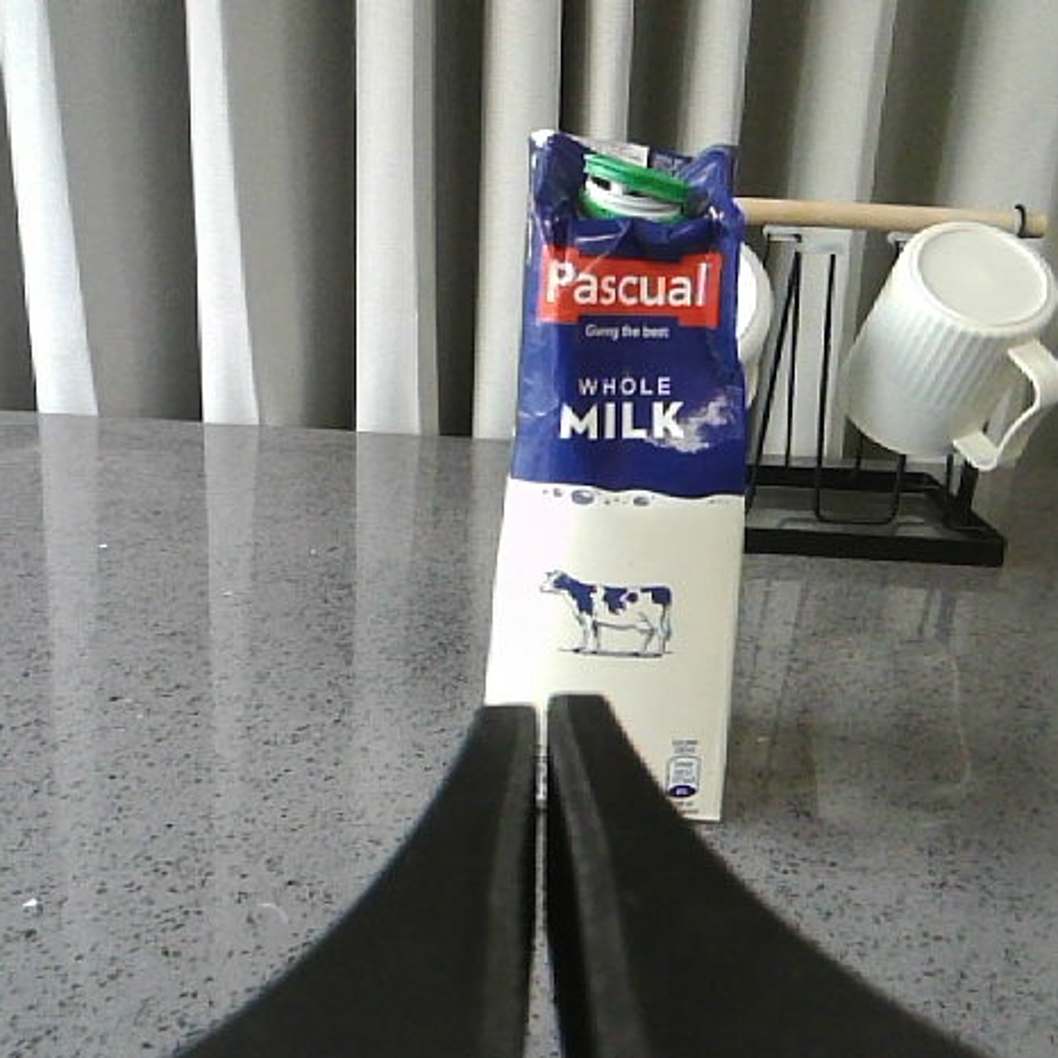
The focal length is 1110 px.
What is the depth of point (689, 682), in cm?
32.4
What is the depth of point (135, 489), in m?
0.624
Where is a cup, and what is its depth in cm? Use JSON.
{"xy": [961, 312], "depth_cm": 51.9}
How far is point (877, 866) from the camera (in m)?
0.329
